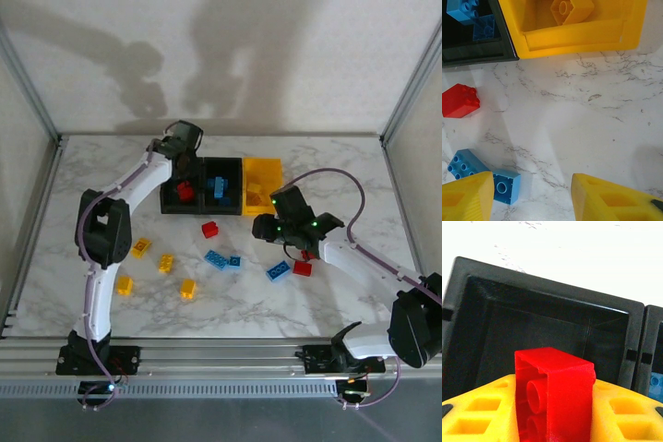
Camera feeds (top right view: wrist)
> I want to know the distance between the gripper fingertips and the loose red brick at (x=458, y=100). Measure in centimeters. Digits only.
17.5
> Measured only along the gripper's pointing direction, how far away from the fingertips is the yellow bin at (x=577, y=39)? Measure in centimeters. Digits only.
12.0
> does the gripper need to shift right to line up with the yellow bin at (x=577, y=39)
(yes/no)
Yes
